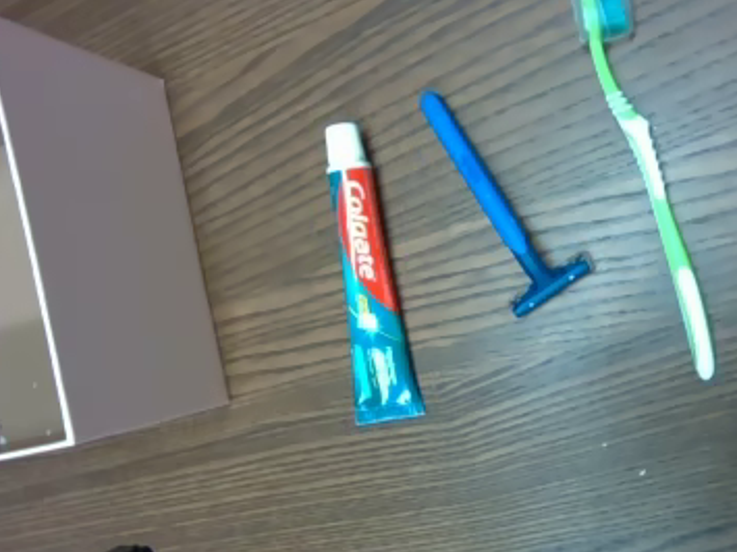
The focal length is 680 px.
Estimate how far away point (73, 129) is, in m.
0.308
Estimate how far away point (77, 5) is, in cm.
39.0
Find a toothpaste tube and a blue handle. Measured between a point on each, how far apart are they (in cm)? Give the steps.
Toothpaste tube: pixel (380, 355), depth ~ 32.9 cm
Blue handle: pixel (441, 117), depth ~ 31.5 cm
Gap in the image plane ~ 11.6 cm
Depth gap = 32.9 - 31.5 = 1.4 cm
Distance = sqrt(gap in the image plane**2 + depth gap**2) = sqrt(11.6**2 + 1.4**2) = 11.7 cm
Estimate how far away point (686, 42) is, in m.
0.291
